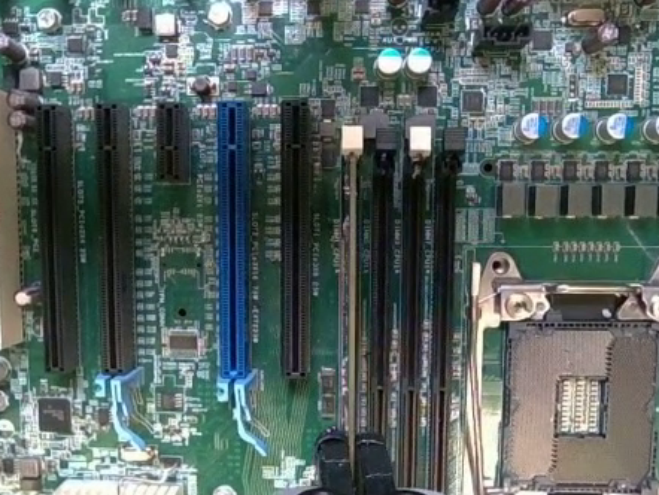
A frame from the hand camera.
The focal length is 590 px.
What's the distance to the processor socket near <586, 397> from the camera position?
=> 198 mm
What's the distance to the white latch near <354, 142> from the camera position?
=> 181 mm
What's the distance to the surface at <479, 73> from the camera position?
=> 196 mm
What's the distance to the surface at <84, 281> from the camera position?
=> 198 mm
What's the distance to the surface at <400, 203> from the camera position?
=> 196 mm
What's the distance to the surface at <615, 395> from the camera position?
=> 197 mm
